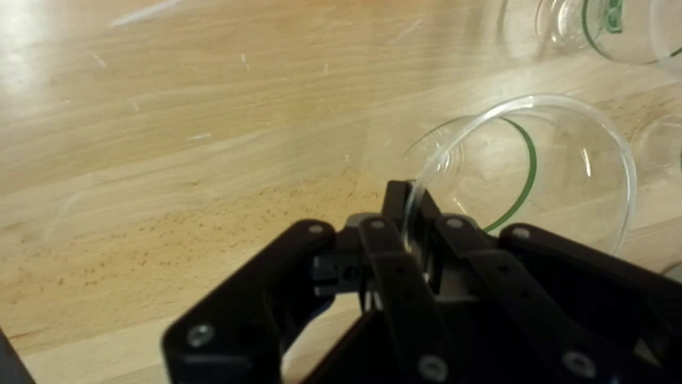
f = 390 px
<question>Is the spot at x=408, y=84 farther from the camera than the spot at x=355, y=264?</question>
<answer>Yes</answer>
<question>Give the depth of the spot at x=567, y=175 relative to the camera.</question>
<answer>~0.335 m</answer>
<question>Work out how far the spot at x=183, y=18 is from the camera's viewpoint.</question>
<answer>~0.252 m</answer>
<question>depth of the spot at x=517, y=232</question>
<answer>~0.126 m</answer>
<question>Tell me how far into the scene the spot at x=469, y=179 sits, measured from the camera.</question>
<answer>~0.322 m</answer>
